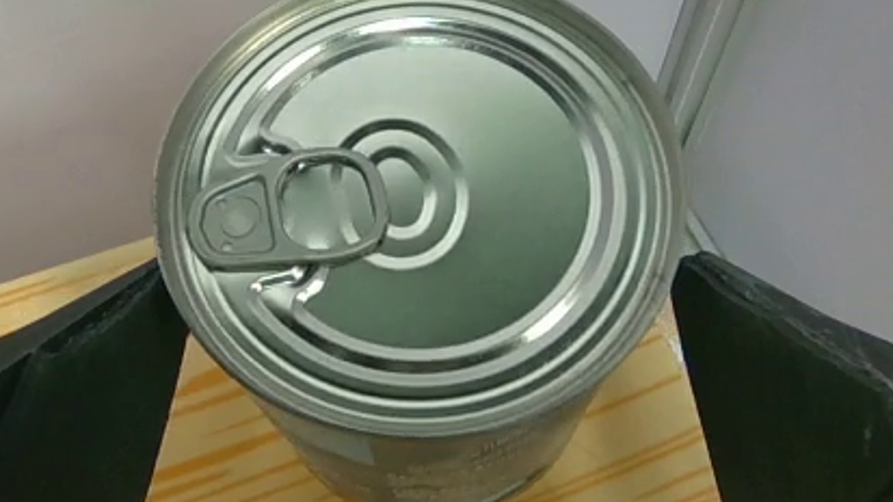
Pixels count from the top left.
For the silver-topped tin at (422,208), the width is seventy-six millimetres.
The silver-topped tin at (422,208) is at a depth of one hundred twenty-five millimetres.
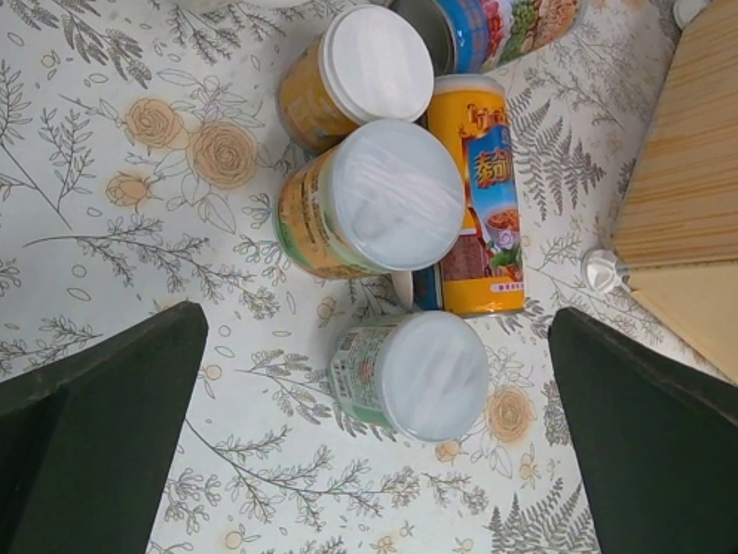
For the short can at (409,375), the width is sixty millimetres.
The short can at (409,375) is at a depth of two hundred ninety-one millimetres.
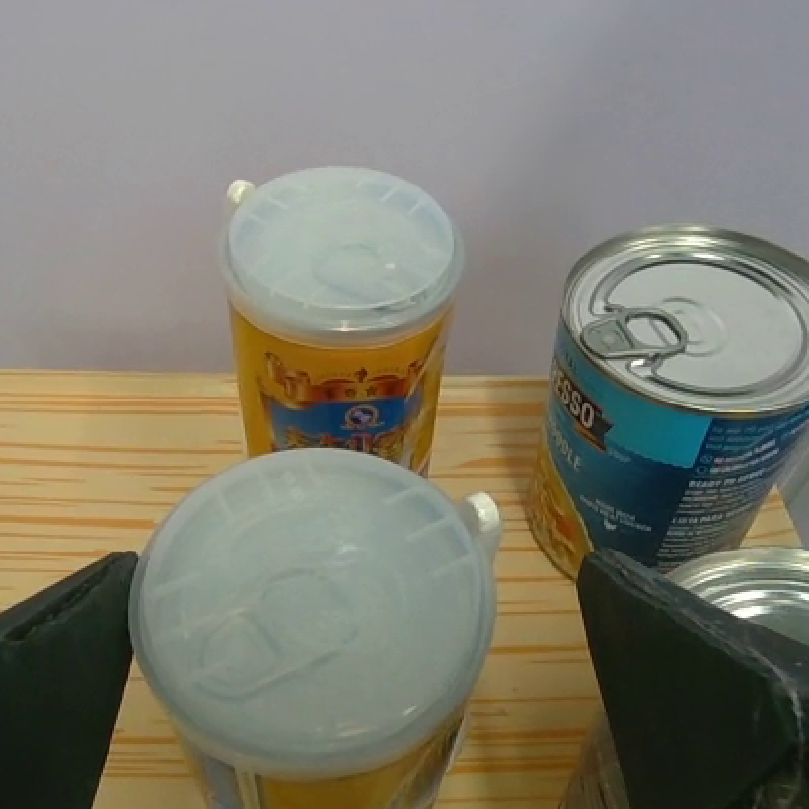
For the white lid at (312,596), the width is sixty-five millimetres.
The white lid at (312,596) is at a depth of one hundred thirty-eight millimetres.
